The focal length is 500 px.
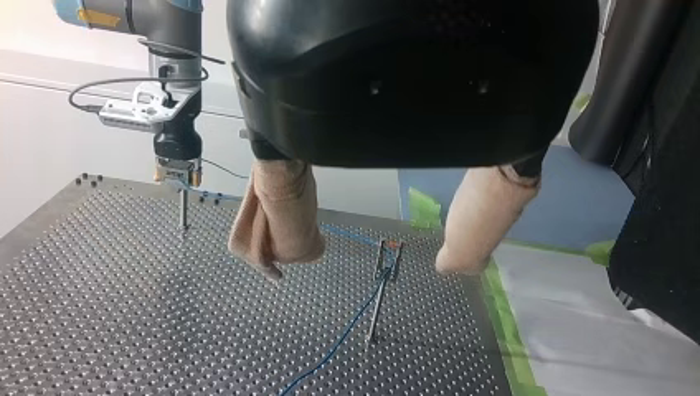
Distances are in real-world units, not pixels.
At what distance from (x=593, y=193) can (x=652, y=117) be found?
261 mm

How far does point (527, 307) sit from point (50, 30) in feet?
4.993

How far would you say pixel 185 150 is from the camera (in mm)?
767

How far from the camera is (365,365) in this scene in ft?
2.259

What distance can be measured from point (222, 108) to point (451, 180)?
26.95 inches

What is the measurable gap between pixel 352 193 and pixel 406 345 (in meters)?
0.666

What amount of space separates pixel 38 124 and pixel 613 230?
1537 millimetres

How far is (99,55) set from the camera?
152.4 centimetres

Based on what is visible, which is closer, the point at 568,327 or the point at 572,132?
the point at 568,327

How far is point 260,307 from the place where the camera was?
757mm

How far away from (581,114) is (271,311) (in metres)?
1.279

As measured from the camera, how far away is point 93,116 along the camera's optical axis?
1.391 meters

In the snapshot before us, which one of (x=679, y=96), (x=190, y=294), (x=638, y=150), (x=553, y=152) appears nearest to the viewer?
(x=190, y=294)

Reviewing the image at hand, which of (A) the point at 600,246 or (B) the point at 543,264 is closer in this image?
(B) the point at 543,264

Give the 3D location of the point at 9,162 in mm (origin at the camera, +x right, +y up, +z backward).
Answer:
(-985, 145, -1426)

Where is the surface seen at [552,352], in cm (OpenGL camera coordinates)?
(31.1, -22.0, -79.7)

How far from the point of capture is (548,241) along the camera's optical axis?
1.157 metres

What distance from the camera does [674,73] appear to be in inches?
50.84

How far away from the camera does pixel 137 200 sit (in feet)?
3.197

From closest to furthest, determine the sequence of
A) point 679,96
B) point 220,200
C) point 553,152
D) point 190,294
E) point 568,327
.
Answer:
1. point 190,294
2. point 568,327
3. point 220,200
4. point 679,96
5. point 553,152

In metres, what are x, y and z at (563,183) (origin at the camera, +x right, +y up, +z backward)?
(0.569, 0.081, -1.377)

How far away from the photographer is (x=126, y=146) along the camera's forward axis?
1.429 m

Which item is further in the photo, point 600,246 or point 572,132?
point 572,132
